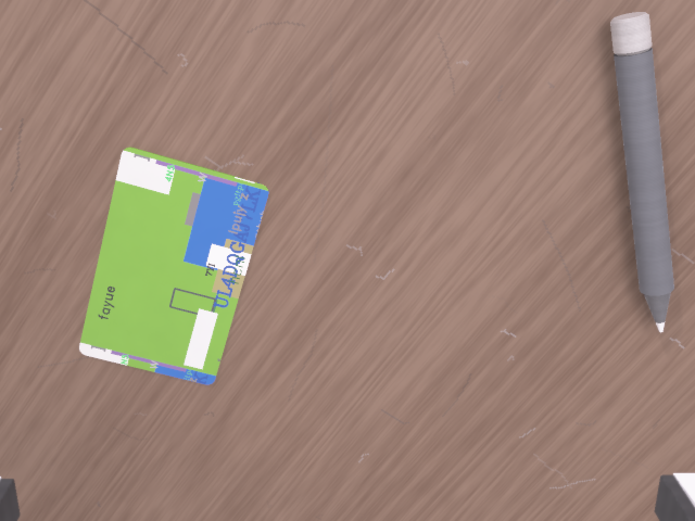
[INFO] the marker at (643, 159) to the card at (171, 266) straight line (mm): 175
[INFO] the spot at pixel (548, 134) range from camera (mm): 296
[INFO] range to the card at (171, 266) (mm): 305
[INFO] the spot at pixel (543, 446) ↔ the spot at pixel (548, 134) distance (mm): 133
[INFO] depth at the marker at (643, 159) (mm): 289
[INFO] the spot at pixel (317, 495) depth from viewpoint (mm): 348
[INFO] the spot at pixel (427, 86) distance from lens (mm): 287
